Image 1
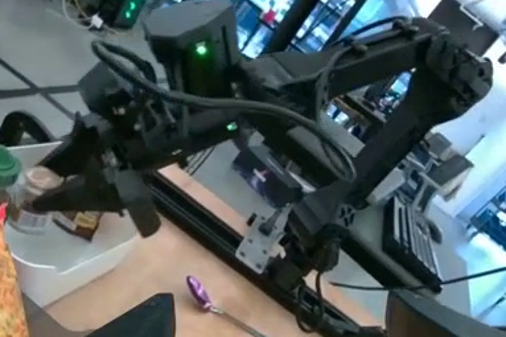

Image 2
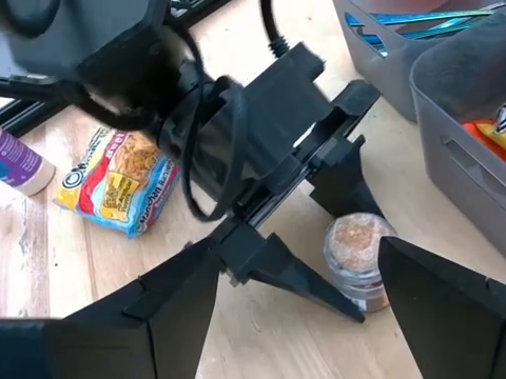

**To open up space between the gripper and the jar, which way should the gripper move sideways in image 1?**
right

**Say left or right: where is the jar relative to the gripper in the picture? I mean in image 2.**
right

